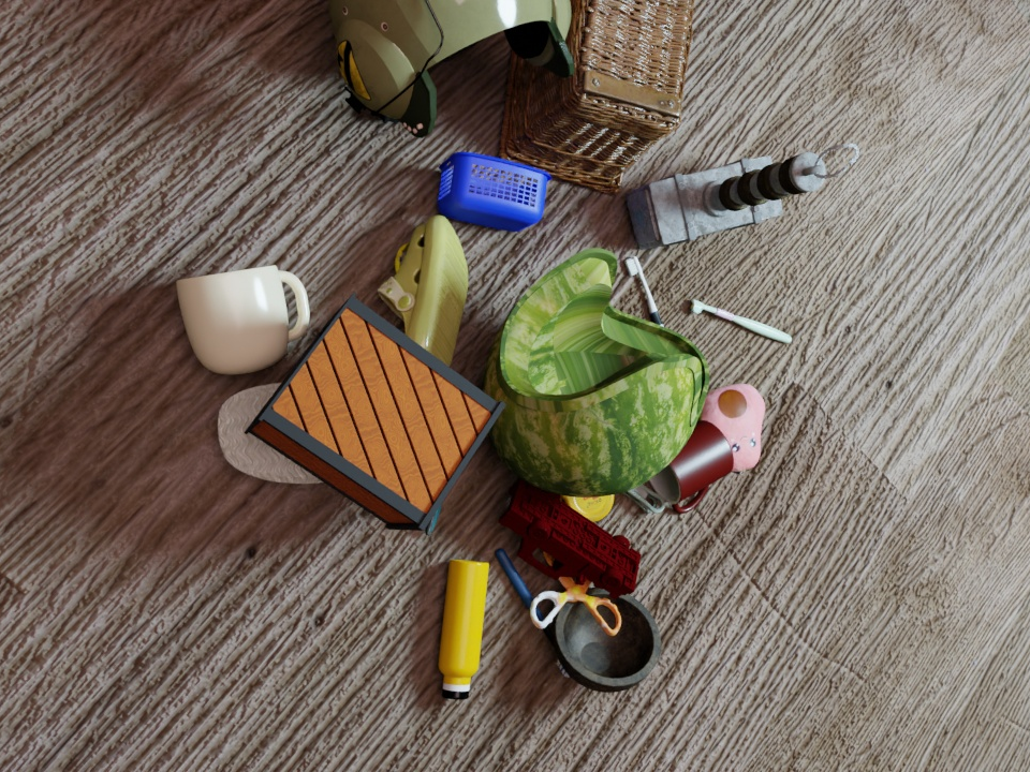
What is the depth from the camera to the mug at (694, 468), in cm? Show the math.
Edge pixels: (723, 434), (665, 501)
Actual size parallel to the image plane ~ 10.6 cm
Size in pixels = sqrt((723 - 665)**2 + (501 - 434)**2) = 89 px
Focal length ~ 980 px
Distance = focal length * actual size / size in pixels = 980 * 10.6 / 89 = 116.7 cm
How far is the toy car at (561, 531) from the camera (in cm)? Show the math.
Edge pixels: (508, 506), (635, 588)
Actual size parallel to the image plane ~ 16.8 cm
Size in pixels = sqrt((635 - 508)**2 + (588 - 506)**2) = 151 px
Distance = focal length * actual size / size in pixels = 980 * 16.8 / 151 = 109.0 cm
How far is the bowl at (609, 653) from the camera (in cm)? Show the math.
Edge pixels: (548, 639), (660, 639)
Actual size parallel to the image plane ~ 12.6 cm
Size in pixels = 660 - 548 = 112 px
Distance = focal length * actual size / size in pixels = 980 * 12.6 / 112 = 110.2 cm
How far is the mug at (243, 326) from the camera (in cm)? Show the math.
Edge pixels: (182, 318), (310, 318)
Actual size parallel to the image plane ~ 12.6 cm
Size in pixels = 310 - 182 = 128 px
Distance = focal length * actual size / size in pixels = 980 * 12.6 / 128 = 96.5 cm
